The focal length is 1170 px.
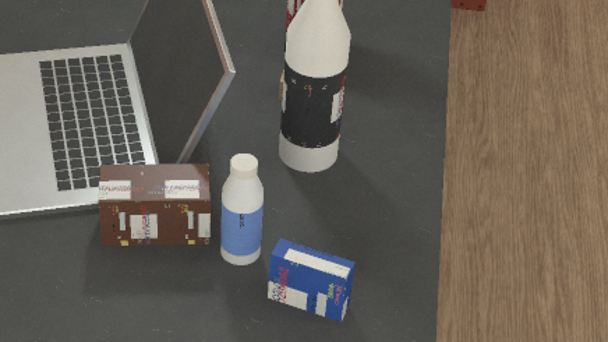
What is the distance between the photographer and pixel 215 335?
4.198 ft

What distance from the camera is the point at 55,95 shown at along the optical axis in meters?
1.552

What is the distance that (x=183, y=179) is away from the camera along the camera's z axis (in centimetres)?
135.8

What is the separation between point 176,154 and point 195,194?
0.298 ft

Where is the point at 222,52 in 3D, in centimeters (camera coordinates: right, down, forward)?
(-9.4, -13.6, 135.4)

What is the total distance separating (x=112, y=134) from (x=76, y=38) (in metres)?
0.235

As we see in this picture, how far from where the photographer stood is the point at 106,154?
4.830ft

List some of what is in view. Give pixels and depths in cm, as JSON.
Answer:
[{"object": "bottle", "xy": [241, 211], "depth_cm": 130.5}, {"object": "box", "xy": [155, 204], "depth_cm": 133.3}, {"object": "laptop", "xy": [102, 101], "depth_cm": 155.2}]

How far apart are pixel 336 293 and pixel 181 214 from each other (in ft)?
0.679

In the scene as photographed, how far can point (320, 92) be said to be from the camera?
1.408m

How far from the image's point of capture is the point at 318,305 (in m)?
1.301

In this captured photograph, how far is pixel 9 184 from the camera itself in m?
1.420

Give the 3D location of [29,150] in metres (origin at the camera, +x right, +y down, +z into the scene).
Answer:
(-0.343, -0.026, 1.470)

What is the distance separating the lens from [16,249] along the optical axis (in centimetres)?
135.7
